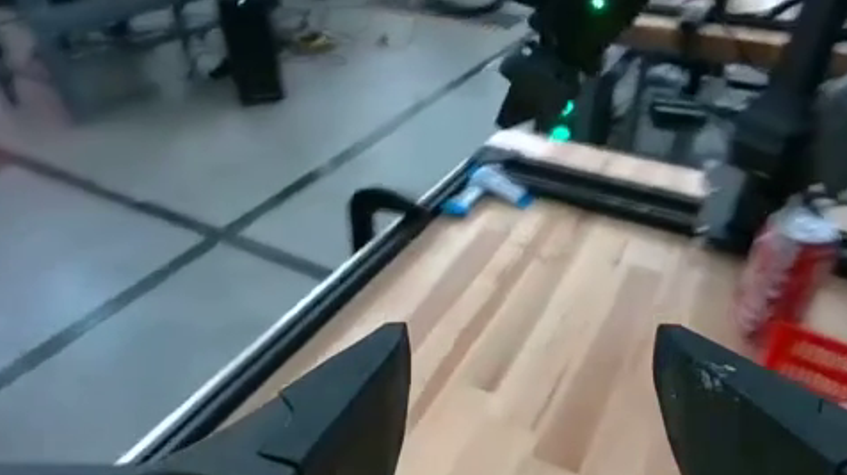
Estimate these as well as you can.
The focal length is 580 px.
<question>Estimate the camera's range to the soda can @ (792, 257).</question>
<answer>49.5 centimeters from the camera.</answer>
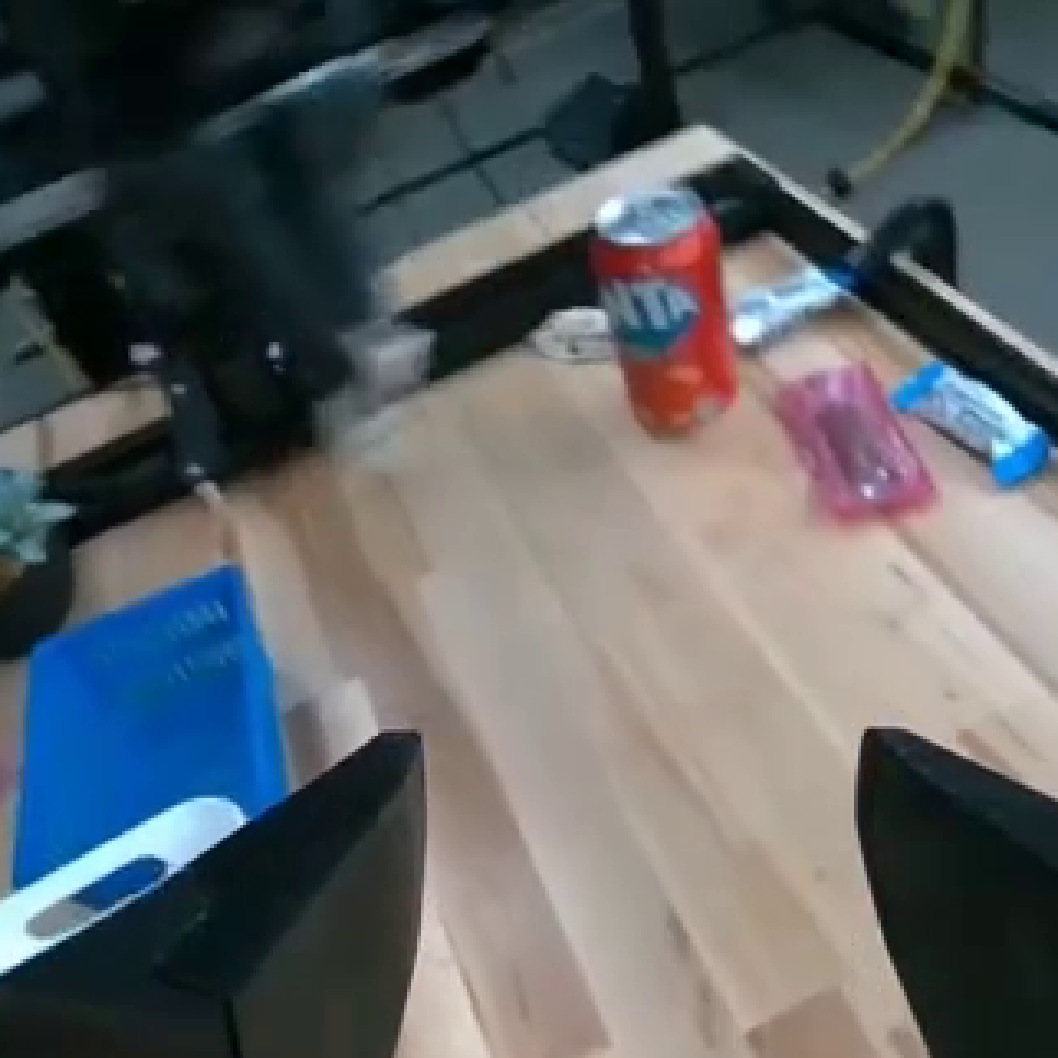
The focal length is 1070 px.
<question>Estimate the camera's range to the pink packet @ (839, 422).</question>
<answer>57.2 centimeters from the camera.</answer>
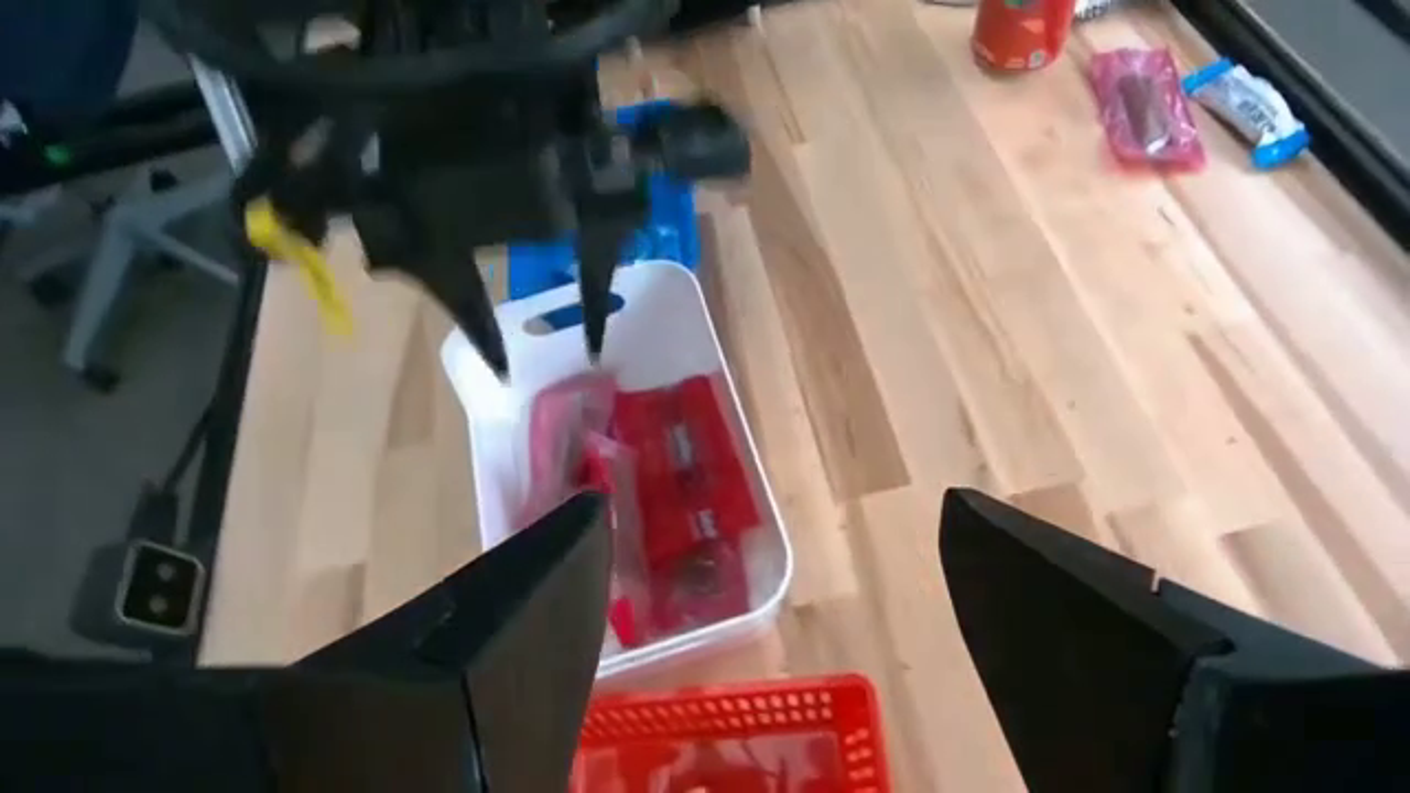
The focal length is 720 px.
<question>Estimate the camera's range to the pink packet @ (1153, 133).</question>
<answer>47.9 centimeters from the camera.</answer>
